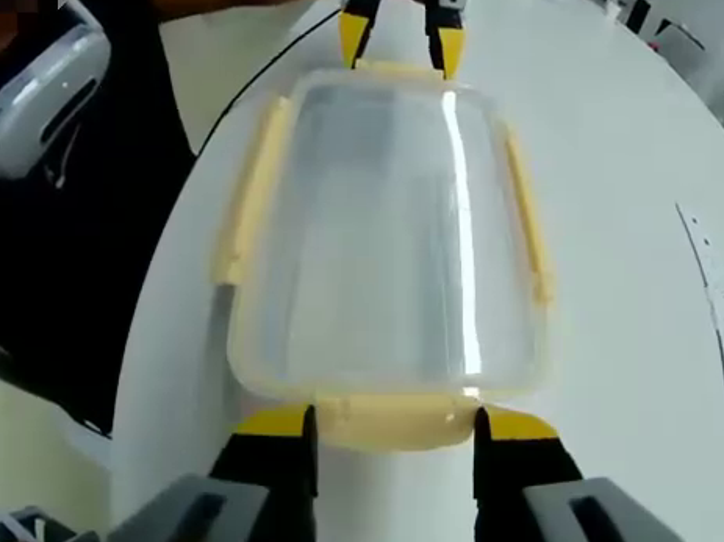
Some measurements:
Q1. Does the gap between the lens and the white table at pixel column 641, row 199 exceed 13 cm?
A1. yes

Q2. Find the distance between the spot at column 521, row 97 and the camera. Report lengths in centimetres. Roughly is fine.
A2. It's 35 cm away.

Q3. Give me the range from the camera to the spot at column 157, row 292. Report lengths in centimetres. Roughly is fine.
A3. That's 22 cm.

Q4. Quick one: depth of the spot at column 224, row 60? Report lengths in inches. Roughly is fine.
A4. Maybe 69 in.

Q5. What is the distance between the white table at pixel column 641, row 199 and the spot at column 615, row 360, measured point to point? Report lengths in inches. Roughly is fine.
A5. Best guess: 8 in.

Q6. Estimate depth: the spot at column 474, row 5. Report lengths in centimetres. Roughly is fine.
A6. 55 cm.

